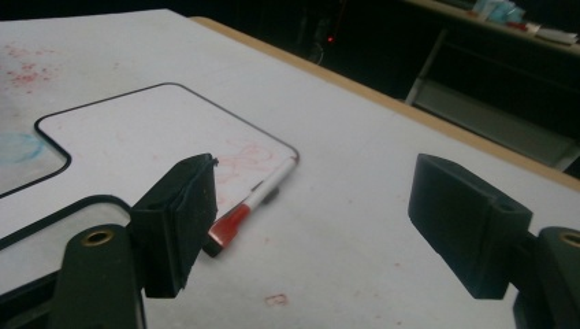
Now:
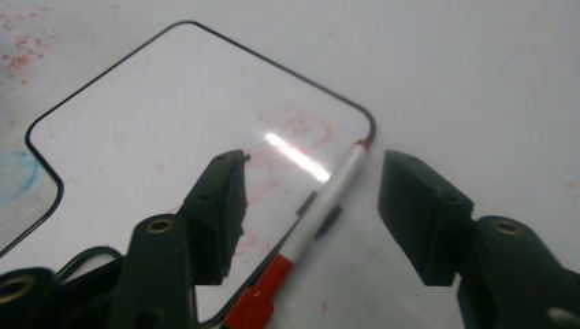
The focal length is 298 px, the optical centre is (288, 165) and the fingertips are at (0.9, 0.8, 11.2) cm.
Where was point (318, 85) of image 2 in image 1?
[265, 132]
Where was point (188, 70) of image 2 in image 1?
[176, 110]
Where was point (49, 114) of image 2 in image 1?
[57, 115]
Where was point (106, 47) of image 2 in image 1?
[107, 85]
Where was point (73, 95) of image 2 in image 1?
[78, 107]
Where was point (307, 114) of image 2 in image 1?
[258, 145]
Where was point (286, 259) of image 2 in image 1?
[247, 206]
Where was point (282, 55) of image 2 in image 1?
[243, 114]
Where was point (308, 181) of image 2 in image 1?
[258, 176]
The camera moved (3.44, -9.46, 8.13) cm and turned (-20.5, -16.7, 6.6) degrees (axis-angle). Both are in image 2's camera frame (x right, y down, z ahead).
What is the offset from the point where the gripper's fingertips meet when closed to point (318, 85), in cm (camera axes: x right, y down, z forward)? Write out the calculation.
Match in image 1: (265, 132)
Lens distortion: small
With the camera's turn undone = (265, 132) rotated by (20.5, 16.7, -6.6) degrees = (345, 10)
Shift in y = 10 - 85 = -75 px
Pixels from centre = 10 - 165 = -155 px
Depth = (focal length × move down - pixels from centre × move ahead) / shift = (298 × (-9.46) - (-155) × 8.13) / (-75) = (-2819.08 - (-1260.15)) / (-75) = -1558.93 / (-75) = 20.8 cm
Right of the camera = (x - centre x) × depth / focal length = (318 - 288) × 20.8 / 298 = 2.1 cm
Down from the camera = (y - centre y) × depth / focal length = (85 - 165) × 20.8 / 298 = -5.6 cm
From the fingertips = (right, down, depth) - fingertips = (2.1, -5.6, 20.8) - (0.9, 0.8, 11.2) = (1.2, -6.4, 9.6) cm
Between the fingers? no
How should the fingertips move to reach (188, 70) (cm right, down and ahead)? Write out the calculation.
Match in image 1: (176, 110)
Lens distortion: small
With the camera's turn undone = (176, 110) rotated by (20.5, 16.7, -6.6) degrees = (248, 5)
Shift in y = 5 - 70 = -65 px
Pixels from centre = 5 - 165 = -160 px
Depth = (focal length × move down - pixels from centre × move ahead) / shift = (298 × (-9.46) - (-160) × 8.13) / (-65) = (-2819.08 - (-1300.8)) / (-65) = -1518.28 / (-65) = 23.4 cm
Right of the camera ≈ -8.0 cm
Down from the camera ≈ -7.5 cm
From the fingertips = (right, down, depth) - fingertips = (-8.0, -7.5, 23.4) - (0.9, 0.8, 11.2) = (-8.9, -8.3, 12.2) cm
Between the fingers? no
